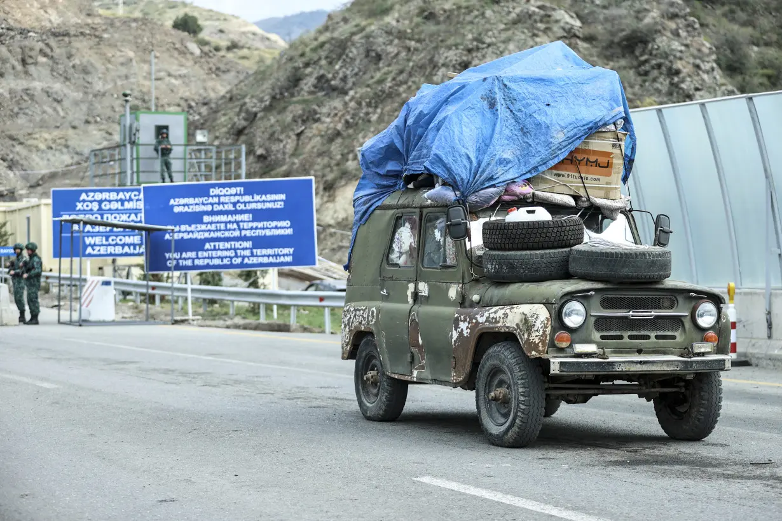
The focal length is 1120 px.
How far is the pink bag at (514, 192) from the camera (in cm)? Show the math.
Edge pixels: (500, 196), (533, 191)
Physical span: about 27.2 cm
Apparent span = sqrt((533 - 500)^2 + (196 - 191)^2) = 33 px
Depth = focal length * physical span / apparent span = 1120 * 27.2 / 33 = 923.2 cm
